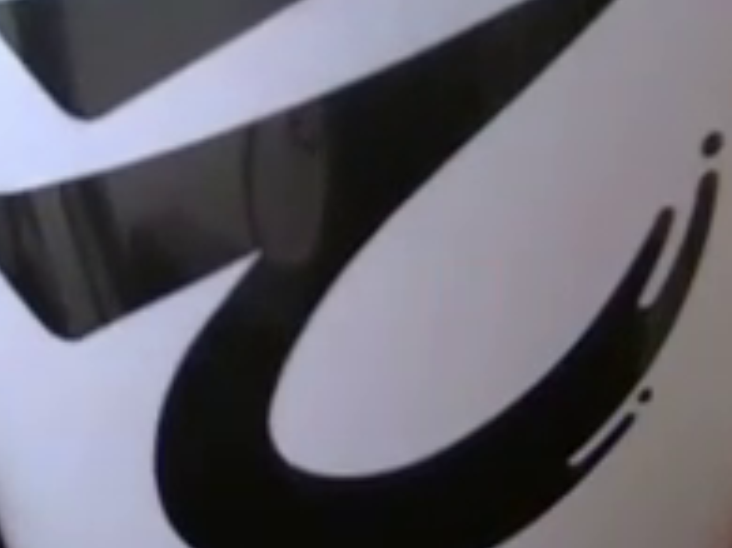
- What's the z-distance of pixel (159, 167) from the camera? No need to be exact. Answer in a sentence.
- I'd say 7cm.
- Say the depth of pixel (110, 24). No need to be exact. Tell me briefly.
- About 6cm from the camera.
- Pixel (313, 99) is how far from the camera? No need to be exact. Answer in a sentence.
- Its depth is about 6cm.
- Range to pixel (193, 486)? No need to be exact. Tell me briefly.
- Somewhere near 8cm.
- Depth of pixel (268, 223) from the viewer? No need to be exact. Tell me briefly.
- About 7cm.
